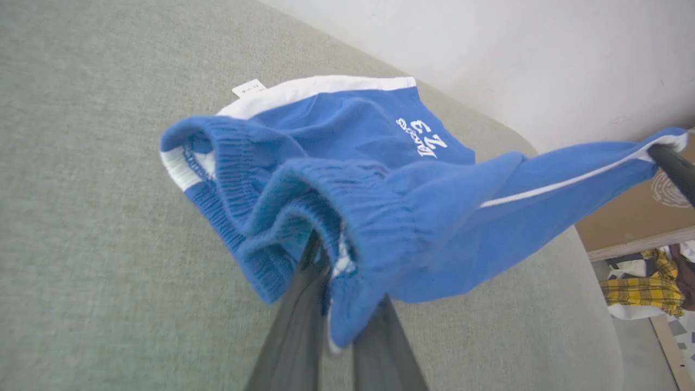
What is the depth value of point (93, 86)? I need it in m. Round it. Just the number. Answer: 0.15
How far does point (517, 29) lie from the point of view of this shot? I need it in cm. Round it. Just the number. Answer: 47
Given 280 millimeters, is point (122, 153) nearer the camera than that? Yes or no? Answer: Yes
